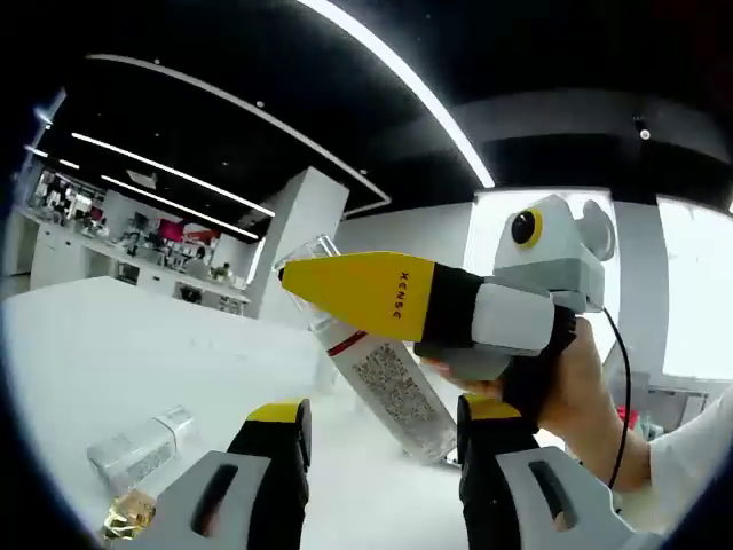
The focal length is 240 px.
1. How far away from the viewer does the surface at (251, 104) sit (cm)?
168.7 centimeters
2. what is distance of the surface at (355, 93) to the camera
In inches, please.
67.9 inches
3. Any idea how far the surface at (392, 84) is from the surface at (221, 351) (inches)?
90.0 inches
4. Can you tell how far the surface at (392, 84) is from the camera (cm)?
155.9 centimeters
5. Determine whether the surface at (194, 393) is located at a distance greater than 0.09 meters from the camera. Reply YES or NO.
YES
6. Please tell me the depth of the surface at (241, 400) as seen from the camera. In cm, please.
25.8 centimeters
